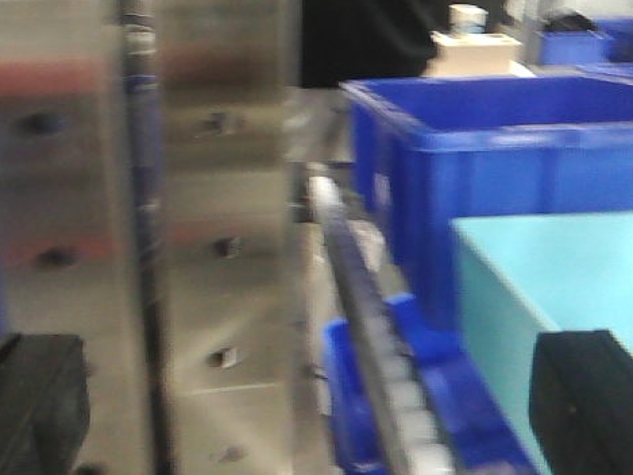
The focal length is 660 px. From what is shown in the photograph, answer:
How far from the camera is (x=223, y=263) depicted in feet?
0.956

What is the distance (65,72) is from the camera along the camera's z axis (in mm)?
218

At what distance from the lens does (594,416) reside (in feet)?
0.324

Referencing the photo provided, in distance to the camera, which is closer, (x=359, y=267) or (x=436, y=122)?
(x=359, y=267)

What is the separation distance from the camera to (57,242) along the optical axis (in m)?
0.252

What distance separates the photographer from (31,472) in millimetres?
97

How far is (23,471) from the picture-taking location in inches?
3.68

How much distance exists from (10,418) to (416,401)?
38.7 centimetres

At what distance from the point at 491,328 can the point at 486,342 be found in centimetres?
1.9

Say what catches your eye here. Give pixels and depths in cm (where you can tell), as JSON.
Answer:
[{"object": "steel upright post", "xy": [130, 227]}, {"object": "blue bin", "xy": [621, 285], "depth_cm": 53.6}]

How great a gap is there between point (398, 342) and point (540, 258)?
0.133 m

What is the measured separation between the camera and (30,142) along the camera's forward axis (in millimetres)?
233

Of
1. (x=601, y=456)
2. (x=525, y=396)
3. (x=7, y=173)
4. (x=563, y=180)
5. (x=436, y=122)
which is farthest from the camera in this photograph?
(x=436, y=122)

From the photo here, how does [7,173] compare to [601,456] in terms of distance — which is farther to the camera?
[7,173]

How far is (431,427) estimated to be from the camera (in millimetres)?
446

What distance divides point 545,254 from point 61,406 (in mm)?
477

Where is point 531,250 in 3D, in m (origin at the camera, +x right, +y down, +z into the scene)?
(0.168, 0.010, 0.530)

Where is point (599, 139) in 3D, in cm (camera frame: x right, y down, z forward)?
(21.6, -7.5, 51.3)
